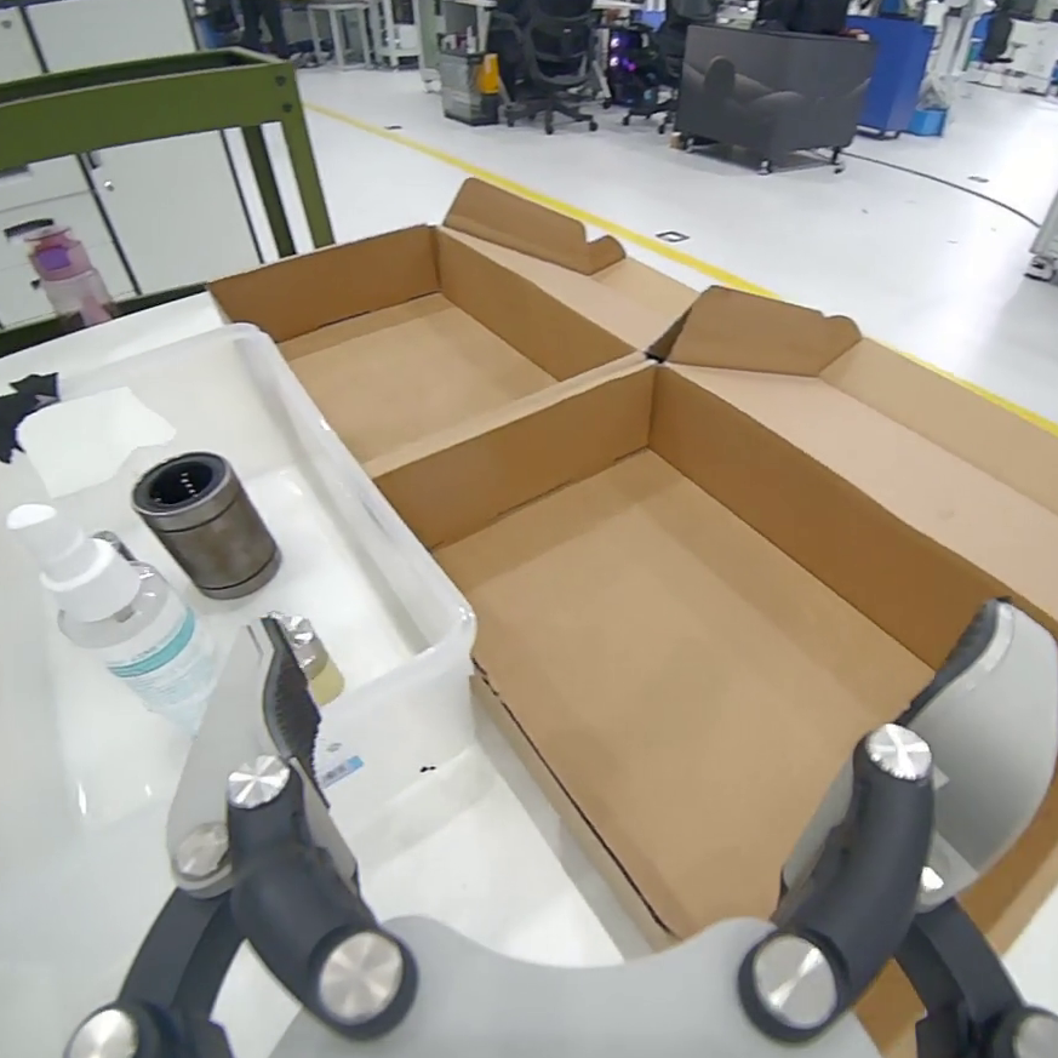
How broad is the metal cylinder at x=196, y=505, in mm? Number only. 49
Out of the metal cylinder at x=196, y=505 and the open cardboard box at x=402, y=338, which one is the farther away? open cardboard box
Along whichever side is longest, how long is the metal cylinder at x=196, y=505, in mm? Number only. 85
